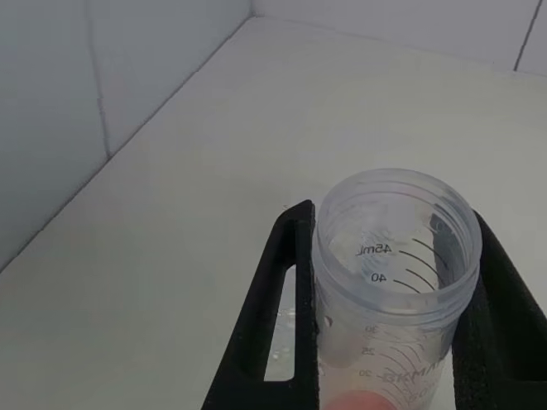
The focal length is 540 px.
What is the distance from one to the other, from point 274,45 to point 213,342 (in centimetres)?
47.5

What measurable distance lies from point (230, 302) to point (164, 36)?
293 millimetres

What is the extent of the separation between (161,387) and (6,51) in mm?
224

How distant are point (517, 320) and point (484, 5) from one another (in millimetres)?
700

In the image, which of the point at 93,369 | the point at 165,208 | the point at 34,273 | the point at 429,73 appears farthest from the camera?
the point at 429,73

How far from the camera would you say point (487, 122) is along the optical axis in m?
0.608

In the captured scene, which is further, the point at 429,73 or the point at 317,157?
the point at 429,73

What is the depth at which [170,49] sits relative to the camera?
22.16 inches

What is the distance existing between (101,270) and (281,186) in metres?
0.172

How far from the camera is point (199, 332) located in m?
0.356

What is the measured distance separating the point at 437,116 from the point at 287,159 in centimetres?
20.6

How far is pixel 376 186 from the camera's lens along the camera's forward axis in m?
0.115

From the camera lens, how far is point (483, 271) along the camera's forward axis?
99 mm

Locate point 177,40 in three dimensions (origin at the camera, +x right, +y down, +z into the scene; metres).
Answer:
(-0.097, -0.169, 0.572)

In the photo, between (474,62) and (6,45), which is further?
(474,62)

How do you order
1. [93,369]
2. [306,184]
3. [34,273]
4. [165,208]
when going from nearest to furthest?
[93,369] → [34,273] → [165,208] → [306,184]

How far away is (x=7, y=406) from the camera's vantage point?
1.017 ft

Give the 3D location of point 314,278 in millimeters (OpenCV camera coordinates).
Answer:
(8, 15, 104)

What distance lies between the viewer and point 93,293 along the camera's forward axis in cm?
37.6

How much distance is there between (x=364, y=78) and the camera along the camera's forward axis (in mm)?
669

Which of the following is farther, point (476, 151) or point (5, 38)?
point (476, 151)

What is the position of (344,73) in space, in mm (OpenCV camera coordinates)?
(91, -164, 671)

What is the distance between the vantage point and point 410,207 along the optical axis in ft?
0.377
